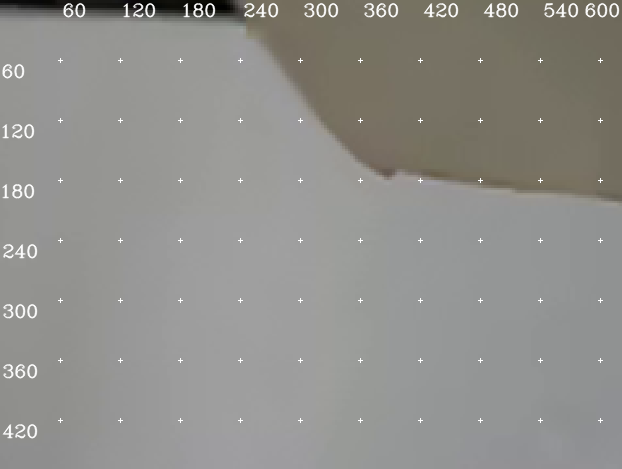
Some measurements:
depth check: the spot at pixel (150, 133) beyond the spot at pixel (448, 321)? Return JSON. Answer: {"estimate": true}
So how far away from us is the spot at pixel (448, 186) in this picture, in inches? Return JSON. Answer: {"estimate_in": 20.7}
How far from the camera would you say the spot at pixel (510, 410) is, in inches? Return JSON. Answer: {"estimate_in": 17.4}
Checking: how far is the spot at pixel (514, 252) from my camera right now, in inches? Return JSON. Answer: {"estimate_in": 19.5}
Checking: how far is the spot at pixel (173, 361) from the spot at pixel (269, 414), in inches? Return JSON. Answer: {"estimate_in": 1.7}
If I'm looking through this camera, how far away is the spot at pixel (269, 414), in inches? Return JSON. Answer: {"estimate_in": 17.9}
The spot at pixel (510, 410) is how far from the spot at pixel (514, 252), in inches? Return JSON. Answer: {"estimate_in": 3.0}
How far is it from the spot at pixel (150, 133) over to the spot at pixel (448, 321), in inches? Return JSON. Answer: {"estimate_in": 6.6}
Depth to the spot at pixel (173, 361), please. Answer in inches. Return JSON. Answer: {"estimate_in": 18.8}
